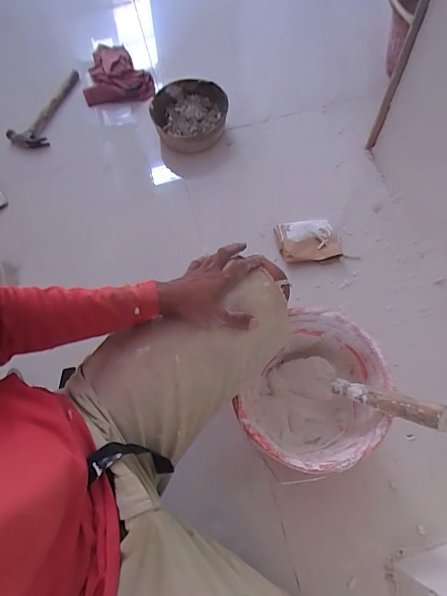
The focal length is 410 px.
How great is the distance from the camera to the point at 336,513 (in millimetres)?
691

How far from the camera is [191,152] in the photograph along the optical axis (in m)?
1.051

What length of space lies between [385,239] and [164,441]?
0.646 meters

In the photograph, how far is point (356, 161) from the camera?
1.006 meters

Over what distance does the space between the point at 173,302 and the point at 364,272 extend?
513mm

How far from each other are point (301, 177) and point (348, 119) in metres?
0.174

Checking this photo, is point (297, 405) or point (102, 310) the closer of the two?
point (102, 310)

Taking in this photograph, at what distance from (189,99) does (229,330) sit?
0.761m

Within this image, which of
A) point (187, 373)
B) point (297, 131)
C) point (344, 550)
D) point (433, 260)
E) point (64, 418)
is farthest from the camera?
point (297, 131)

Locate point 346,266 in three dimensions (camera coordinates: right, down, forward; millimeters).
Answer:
(262, -67, 870)

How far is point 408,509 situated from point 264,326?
16.38 inches

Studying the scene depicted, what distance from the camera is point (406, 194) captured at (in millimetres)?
927

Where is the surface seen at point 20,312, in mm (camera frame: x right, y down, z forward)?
(-235, 17, 468)

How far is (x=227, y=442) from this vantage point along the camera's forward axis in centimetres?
75.1

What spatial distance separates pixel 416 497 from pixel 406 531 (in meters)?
0.058

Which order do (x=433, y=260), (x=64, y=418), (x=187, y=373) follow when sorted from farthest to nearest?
(x=433, y=260), (x=187, y=373), (x=64, y=418)

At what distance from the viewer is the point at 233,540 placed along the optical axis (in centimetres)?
69.5

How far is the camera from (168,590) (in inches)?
18.23

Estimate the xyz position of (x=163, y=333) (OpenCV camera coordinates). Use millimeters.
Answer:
(-80, 48, 540)

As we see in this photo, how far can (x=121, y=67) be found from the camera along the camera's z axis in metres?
1.143

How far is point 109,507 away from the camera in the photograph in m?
0.435

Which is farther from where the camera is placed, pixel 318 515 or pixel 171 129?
pixel 171 129

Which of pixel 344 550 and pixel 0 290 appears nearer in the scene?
pixel 0 290
